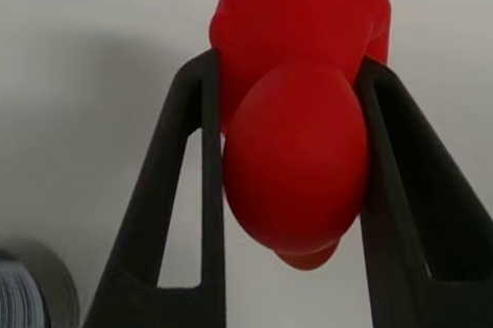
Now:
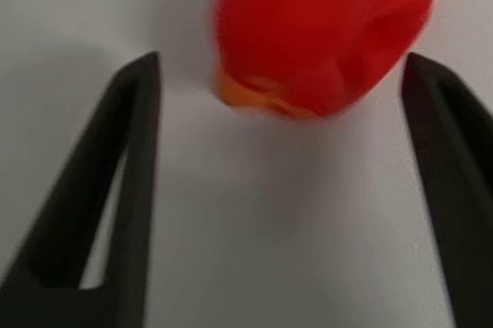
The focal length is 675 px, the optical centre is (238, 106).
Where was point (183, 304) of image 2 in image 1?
[62, 148]
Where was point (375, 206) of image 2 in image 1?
[170, 47]
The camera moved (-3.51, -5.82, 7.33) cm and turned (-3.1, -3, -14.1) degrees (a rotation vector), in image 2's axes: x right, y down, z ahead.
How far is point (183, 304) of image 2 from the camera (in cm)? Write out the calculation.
Match in image 1: (62, 148)
Lens distortion: small
Without the rotation = (62, 148) rotated by (3.1, 3, 14.1) degrees = (99, 72)
Parallax in y = 72 - 304 = -232 px
Pixels from centre = 72 - 106 = -34 px
Depth = (focal length × move down - pixels from centre × move ahead) / parallax = (675 × (-5.82) - (-34) × 7.33) / (-232) = (-3928.5 - (-249.22)) / (-232) = -3679.28 / (-232) = 15.9 cm
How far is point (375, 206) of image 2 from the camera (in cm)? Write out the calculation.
Match in image 1: (170, 47)
Lens distortion: small
Without the rotation = (170, 47) rotated by (3.1, 3, 14.1) degrees = (226, 0)
Parallax in y = 0 - 206 = -206 px
Pixels from centre = 0 - 106 = -106 px
Depth = (focal length × move down - pixels from centre × move ahead) / parallax = (675 × (-5.82) - (-106) × 7.33) / (-206) = (-3928.5 - (-776.98)) / (-206) = -3151.52 / (-206) = 15.3 cm
